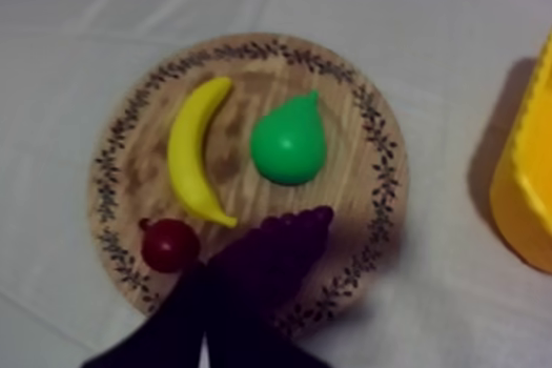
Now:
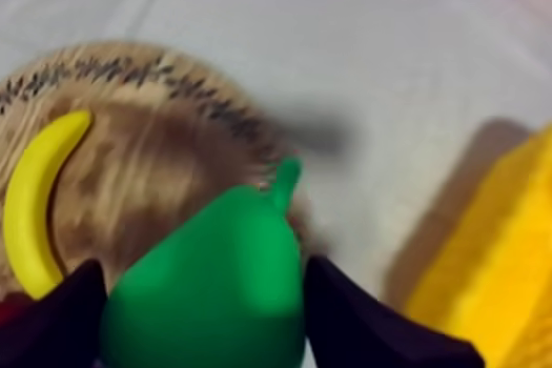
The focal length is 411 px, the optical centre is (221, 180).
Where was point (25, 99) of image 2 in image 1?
[176, 77]
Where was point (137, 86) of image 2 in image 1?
[263, 60]
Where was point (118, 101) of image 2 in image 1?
[250, 71]
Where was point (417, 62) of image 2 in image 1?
[455, 27]
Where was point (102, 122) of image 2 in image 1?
[239, 86]
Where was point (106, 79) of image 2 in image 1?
[239, 57]
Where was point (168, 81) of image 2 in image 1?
[285, 54]
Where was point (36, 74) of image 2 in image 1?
[182, 60]
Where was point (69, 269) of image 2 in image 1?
[221, 192]
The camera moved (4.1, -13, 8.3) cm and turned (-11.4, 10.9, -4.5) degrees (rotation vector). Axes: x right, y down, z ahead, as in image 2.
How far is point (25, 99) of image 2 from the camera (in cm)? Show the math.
Match in image 1: (176, 77)
Lens distortion: too large to triangulate
Depth ≈ 28.7 cm
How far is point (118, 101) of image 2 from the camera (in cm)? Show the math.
Match in image 1: (250, 71)
Lens distortion: small
Without the rotation = (250, 71) rotated by (11.4, -10.9, 4.5) degrees = (183, -24)
Shift in y = -24 - 101 = -125 px
Pixels from centre = -24 - 180 = -204 px
Depth = (focal length × move down - pixels from centre × move ahead) / shift = (411 × (-13) - (-204) × 8.3) / (-125) = (-5343 - (-1693.2)) / (-125) = -3649.8 / (-125) = 29.2 cm
